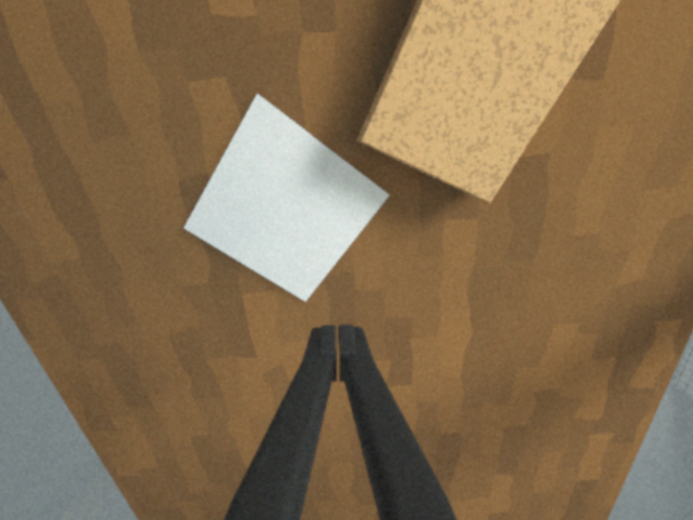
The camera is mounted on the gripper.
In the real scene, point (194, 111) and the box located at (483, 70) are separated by 17 centimetres, point to point.
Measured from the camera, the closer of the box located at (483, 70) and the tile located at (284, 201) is the box.
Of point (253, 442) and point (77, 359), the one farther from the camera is point (253, 442).
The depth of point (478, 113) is 16 centimetres.
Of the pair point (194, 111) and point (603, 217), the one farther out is point (603, 217).
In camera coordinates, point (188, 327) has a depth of 24 centimetres.
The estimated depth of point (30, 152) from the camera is 18 centimetres.
